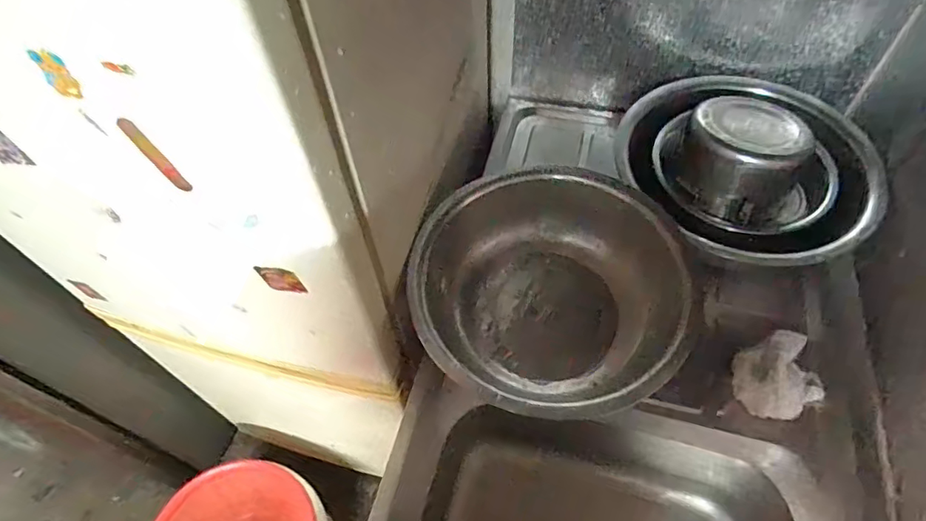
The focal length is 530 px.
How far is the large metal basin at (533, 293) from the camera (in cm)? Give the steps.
Endpoints: (406, 293), (695, 293)
Physical size ≈ 36.8 cm
Size in pixels = 695 − 406 = 289 px
Depth = focal length × physical size / size in pixels = 530 × 36.8 / 289 = 67.5 cm
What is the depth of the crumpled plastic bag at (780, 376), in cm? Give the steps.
Endpoints: (731, 383), (823, 383)
Physical size ≈ 10.8 cm
Size in pixels = 823 − 731 = 92 px
Depth = focal length × physical size / size in pixels = 530 × 10.8 / 92 = 62.2 cm
